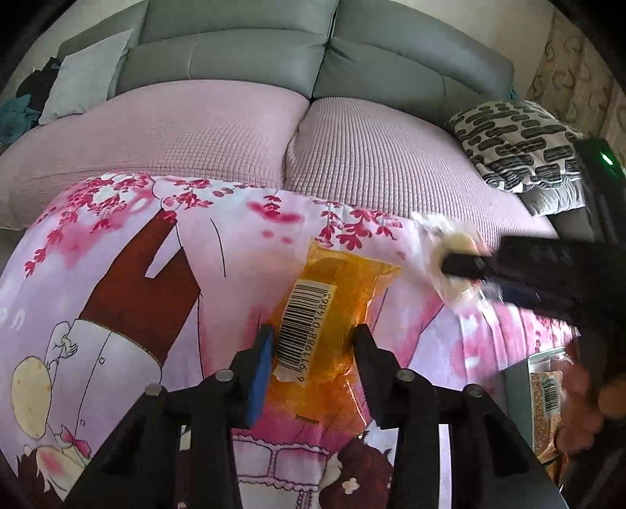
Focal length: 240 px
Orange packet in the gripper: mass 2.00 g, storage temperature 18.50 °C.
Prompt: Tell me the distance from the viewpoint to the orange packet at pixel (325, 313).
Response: 4.3 inches.

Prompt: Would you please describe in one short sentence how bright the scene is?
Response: The scene is fairly evenly lit, with dark shading at some of the corners.

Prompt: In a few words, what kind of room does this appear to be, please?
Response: A living room with a sofa

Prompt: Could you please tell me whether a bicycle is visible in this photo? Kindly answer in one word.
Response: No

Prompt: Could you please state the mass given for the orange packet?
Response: The mass given for the orange packet is 2.00 g.

